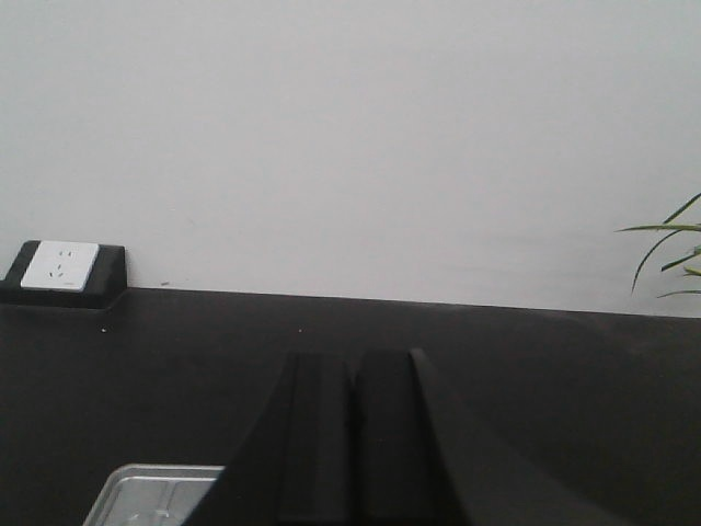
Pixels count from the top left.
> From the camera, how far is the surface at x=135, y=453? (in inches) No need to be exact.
20
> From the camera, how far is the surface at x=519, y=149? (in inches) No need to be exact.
32
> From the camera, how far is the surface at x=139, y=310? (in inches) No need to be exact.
31
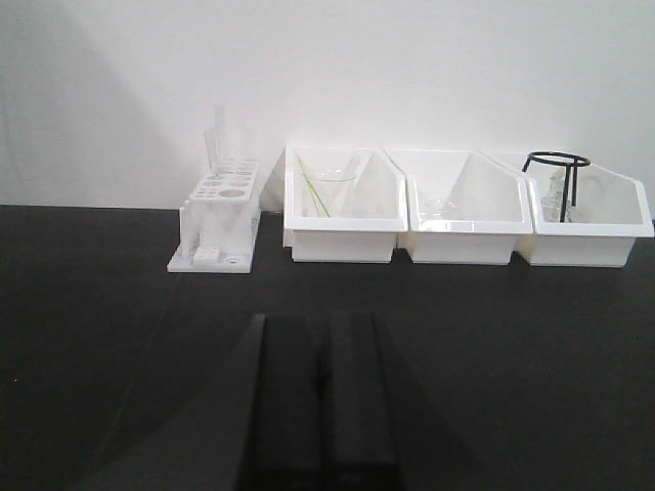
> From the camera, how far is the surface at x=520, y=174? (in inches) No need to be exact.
26
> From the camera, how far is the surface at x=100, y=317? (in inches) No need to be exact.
20
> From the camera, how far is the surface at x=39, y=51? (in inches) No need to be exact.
29
